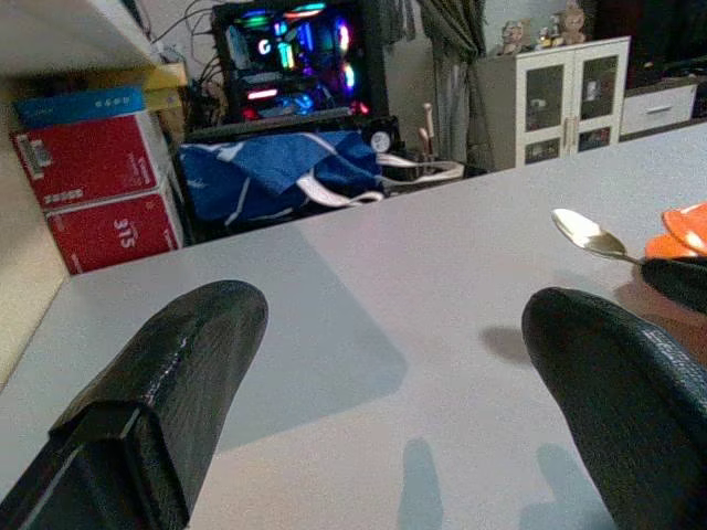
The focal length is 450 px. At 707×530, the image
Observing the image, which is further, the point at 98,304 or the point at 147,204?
the point at 147,204

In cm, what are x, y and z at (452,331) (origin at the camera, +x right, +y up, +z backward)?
(8.0, -5.7, -38.2)

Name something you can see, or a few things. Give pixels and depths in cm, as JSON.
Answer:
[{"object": "orange bowl", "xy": [686, 225], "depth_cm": 37.2}]

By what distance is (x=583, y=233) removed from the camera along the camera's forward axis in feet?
1.10

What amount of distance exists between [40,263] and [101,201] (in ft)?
0.37

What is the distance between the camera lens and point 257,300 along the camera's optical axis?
0.332ft

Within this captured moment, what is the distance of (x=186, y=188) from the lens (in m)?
0.77

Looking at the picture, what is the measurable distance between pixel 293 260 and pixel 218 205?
27.1 cm

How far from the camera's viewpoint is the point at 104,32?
0.37 m

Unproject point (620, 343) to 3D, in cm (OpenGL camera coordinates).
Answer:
(4.2, -1.3, -7.1)

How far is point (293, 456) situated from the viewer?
280mm

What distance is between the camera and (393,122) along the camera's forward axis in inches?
39.67

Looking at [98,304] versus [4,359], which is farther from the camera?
[98,304]

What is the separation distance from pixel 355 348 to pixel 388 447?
113 millimetres

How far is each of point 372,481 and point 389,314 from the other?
0.18 meters

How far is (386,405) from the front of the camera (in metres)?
0.31

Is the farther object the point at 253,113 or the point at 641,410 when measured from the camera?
the point at 253,113

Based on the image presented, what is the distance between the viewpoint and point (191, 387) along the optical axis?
0.225 feet
